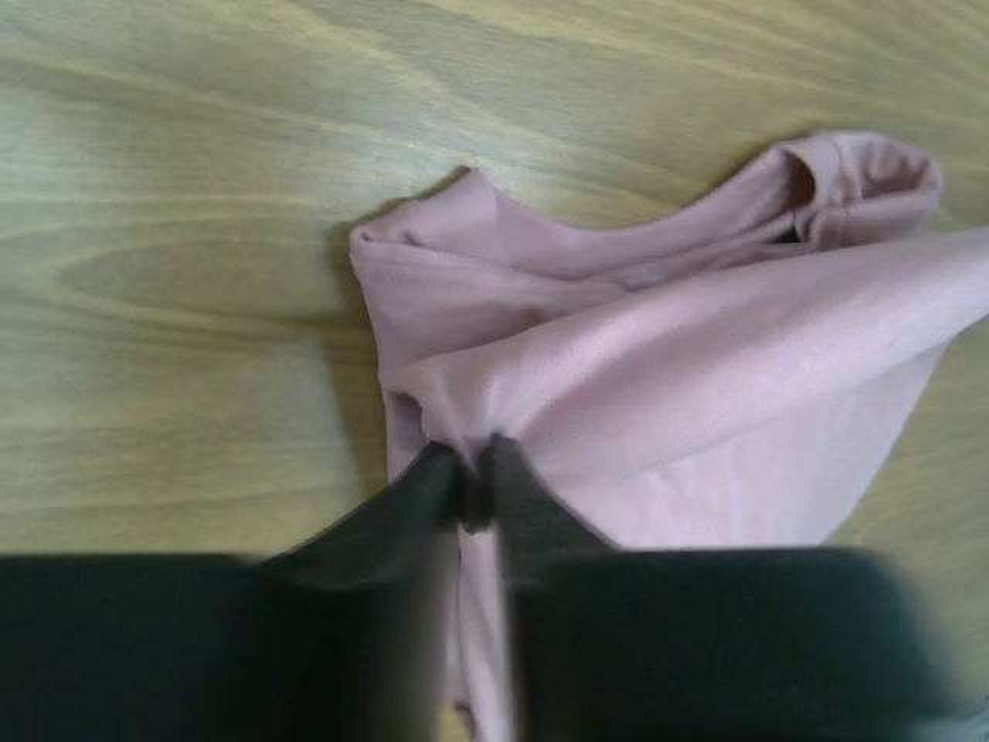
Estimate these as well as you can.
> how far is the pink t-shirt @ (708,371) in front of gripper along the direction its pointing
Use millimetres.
34 millimetres
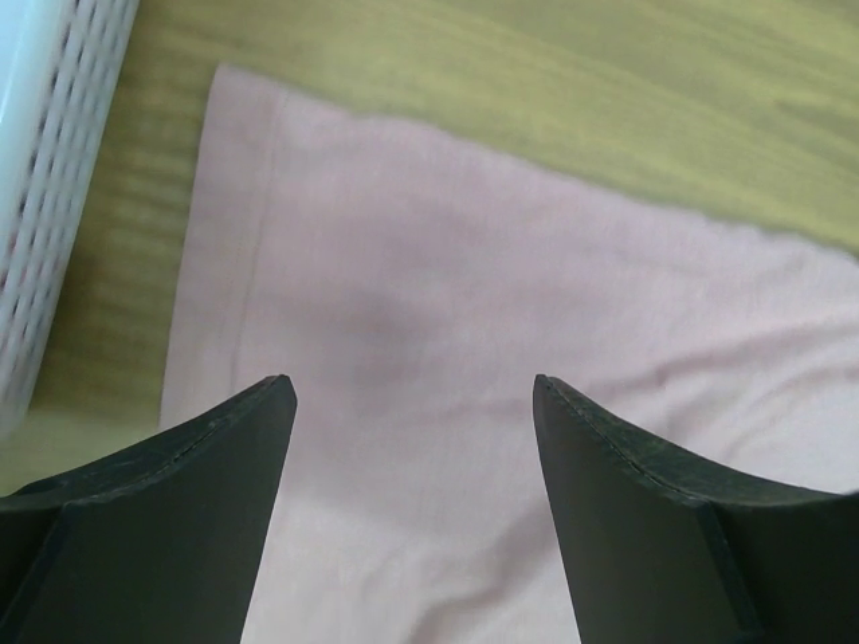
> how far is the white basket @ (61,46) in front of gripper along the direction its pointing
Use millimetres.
61 millimetres
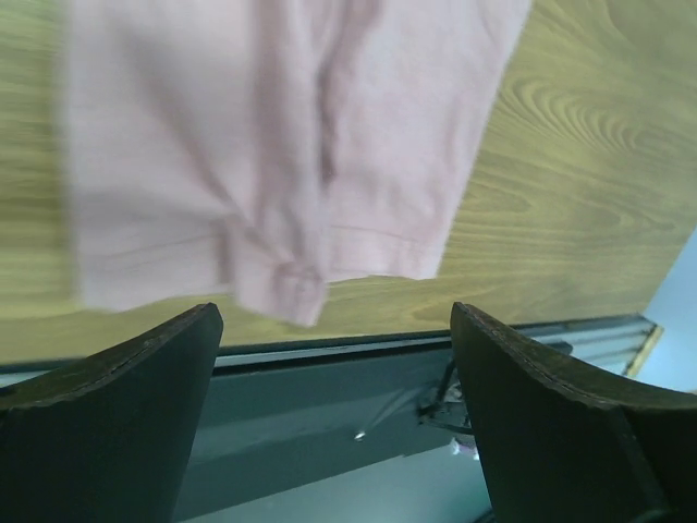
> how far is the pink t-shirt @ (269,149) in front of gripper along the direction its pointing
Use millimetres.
96 millimetres
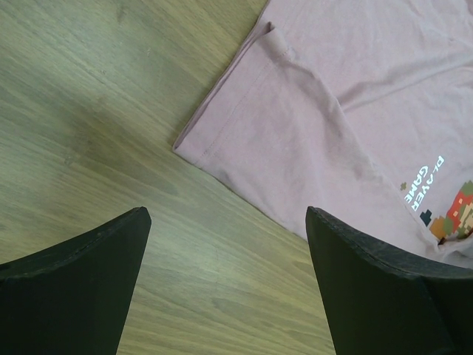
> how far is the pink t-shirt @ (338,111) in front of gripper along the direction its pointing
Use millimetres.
147 millimetres
